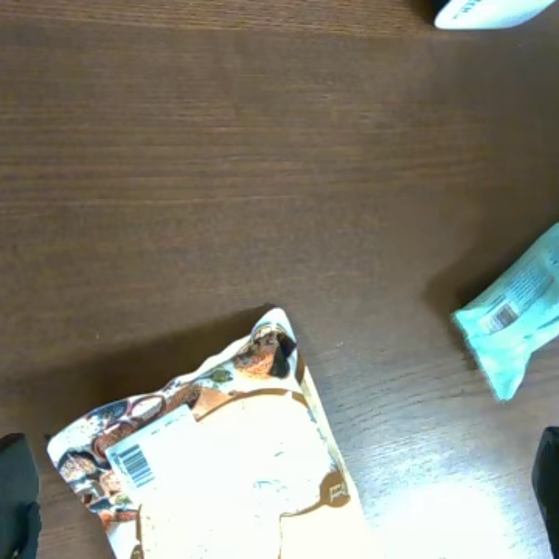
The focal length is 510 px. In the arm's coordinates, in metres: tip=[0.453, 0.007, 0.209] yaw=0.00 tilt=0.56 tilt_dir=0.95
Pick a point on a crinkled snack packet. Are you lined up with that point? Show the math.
Crinkled snack packet: at (202, 466)
Spot straight below the gripper: (162, 332)
Offset right in the picture ~ 0.020 m
Offset up in the picture ~ -0.076 m
Picture right, in the arm's axes = (cos(yaw), sin(yaw)) = (cos(0.00), sin(0.00)) = (1.000, 0.000)
Picture up, in the arm's axes = (-sin(yaw), cos(yaw)) = (0.000, 1.000)
Move = offset right * picture right + offset up * picture up = 0.020 * (1.000, 0.000) + (-0.076) * (0.000, 1.000) = (0.020, -0.076) m
New position = tip + move = (0.453, 0.007) + (0.020, -0.076) = (0.473, -0.069) m
Length of the move = sqrt(0.020**2 + (-0.076)**2) = 0.079 m
Lined up (within 0.02 m)? 0.079 >= 0.02, so no
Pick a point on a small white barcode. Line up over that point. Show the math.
Small white barcode: at (134, 458)
Spot straight below the gripper: (162, 332)
Offset right in the picture ~ -0.018 m
Offset up in the picture ~ -0.065 m
Picture right, in the arm's axes = (cos(yaw), sin(yaw)) = (cos(0.00), sin(0.00)) = (1.000, 0.000)
Picture up, in the arm's axes = (-sin(yaw), cos(yaw)) = (0.000, 1.000)
Move = offset right * picture right + offset up * picture up = -0.018 * (1.000, 0.000) + (-0.065) * (0.000, 1.000) = (-0.018, -0.065) m
New position = tip + move = (0.453, 0.007) + (-0.018, -0.065) = (0.435, -0.058) m
Length of the move = sqrt((-0.018)**2 + (-0.065)**2) = 0.067 m
Lined up to begin with (within 0.02 m)? 0.067 >= 0.02, so no
